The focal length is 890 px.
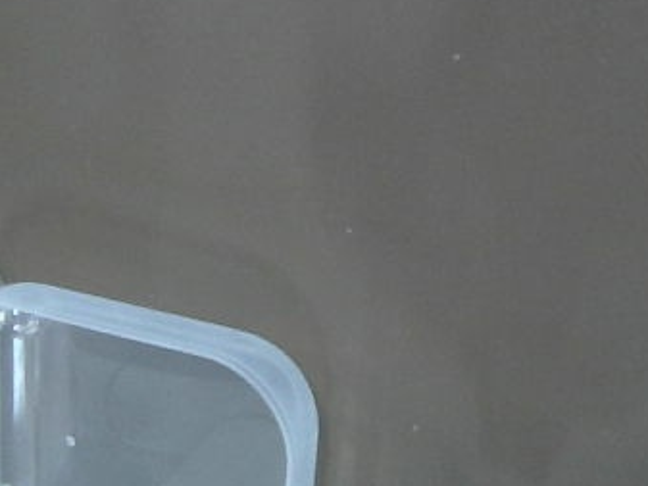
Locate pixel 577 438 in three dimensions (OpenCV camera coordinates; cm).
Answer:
(5.5, 4.3, 19.0)

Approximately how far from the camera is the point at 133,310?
0.238 metres

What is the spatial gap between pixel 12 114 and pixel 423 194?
0.119 meters

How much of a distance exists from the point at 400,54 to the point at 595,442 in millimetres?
93

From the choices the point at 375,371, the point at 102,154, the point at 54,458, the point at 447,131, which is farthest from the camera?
the point at 54,458

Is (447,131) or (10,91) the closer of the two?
(447,131)

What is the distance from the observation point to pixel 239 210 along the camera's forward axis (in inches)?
8.59

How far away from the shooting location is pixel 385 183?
0.649ft

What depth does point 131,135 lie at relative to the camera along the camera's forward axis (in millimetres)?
228

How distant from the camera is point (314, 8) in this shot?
196 mm

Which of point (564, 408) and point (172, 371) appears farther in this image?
point (172, 371)

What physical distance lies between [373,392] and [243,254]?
0.046m

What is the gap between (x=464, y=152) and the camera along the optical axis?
18.7 cm

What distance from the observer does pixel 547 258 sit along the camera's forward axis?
0.604 ft

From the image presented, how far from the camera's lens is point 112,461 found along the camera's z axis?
25.4cm

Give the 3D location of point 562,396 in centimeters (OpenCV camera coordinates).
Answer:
(5.2, 3.3, 19.0)

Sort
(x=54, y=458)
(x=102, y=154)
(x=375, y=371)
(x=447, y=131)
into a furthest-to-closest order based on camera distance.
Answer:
1. (x=54, y=458)
2. (x=102, y=154)
3. (x=375, y=371)
4. (x=447, y=131)

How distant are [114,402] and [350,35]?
122 millimetres

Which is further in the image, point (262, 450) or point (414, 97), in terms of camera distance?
point (262, 450)

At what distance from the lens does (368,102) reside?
0.195 metres

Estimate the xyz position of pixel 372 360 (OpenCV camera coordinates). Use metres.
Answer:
(0.011, 0.028, 0.210)

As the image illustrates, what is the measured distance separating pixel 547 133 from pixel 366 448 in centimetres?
8.9

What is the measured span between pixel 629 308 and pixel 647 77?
0.154 ft
